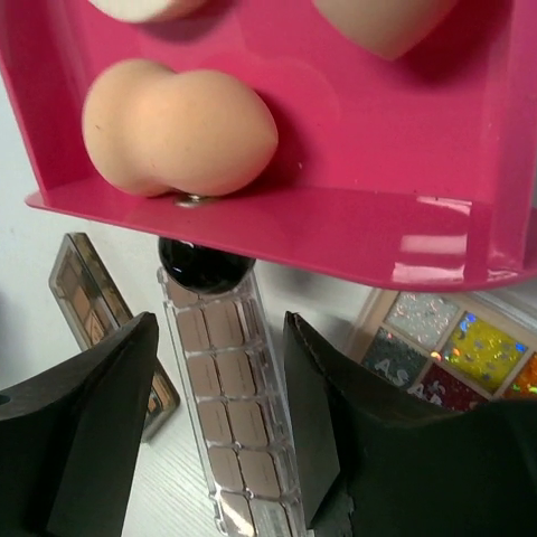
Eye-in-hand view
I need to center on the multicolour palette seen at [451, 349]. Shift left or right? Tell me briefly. From what I can see, right.
